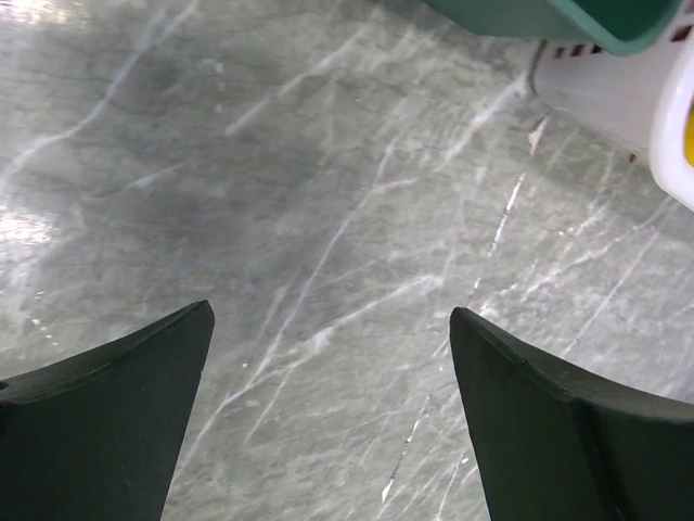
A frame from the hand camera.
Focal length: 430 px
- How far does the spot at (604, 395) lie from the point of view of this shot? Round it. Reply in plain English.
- Judging by eye, the spot at (604, 395) is 7 cm from the camera.
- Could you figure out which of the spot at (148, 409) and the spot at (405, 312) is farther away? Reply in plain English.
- Of the spot at (148, 409) and the spot at (405, 312), the one farther from the camera is the spot at (405, 312).
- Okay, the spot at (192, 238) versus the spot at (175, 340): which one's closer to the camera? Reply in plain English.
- Of the two, the spot at (192, 238) and the spot at (175, 340), the one nearest the camera is the spot at (175, 340).
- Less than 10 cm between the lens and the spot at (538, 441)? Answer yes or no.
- yes
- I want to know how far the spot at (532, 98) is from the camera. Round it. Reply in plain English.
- The scene depth at the spot at (532, 98) is 26 cm.
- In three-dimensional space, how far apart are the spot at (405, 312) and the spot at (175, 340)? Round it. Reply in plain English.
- The estimated distance from the spot at (175, 340) to the spot at (405, 312) is 18 cm.
